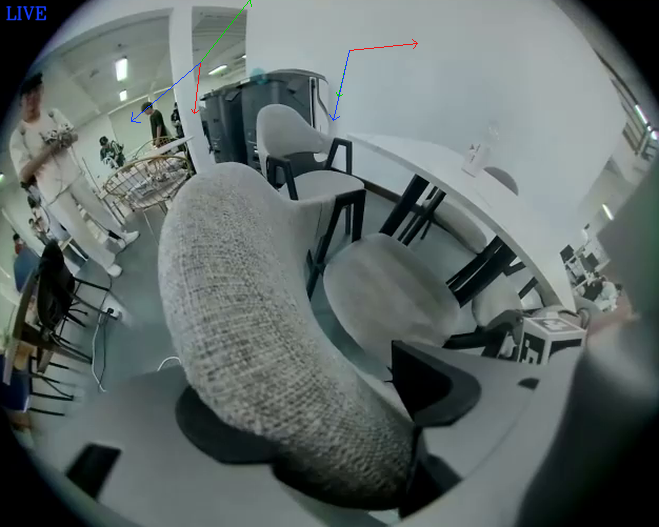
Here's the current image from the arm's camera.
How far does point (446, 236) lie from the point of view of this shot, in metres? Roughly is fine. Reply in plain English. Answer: The camera's distance to point (446, 236) comes out to 1.37 m.
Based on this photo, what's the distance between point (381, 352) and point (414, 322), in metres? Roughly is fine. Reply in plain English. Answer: Taking depth into account, point (381, 352) and point (414, 322) are 0.13 m apart.
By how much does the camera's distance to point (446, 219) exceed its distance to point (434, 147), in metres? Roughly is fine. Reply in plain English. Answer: The depth gap between point (434, 147) and the farther point (446, 219) is 0.21 m.
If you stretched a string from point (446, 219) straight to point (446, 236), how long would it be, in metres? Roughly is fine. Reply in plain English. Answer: The distance separating point (446, 219) and point (446, 236) is roughly 0.86 m.
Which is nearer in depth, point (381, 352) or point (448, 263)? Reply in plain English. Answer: Between point (381, 352) and point (448, 263), the lens is nearest to point (381, 352).
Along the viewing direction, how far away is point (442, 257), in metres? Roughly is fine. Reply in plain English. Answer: Looking through the camera, point (442, 257) is about 1.21 m away.
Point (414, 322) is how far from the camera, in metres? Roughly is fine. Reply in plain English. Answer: Along the camera's viewing axis, point (414, 322) is 0.41 m out.
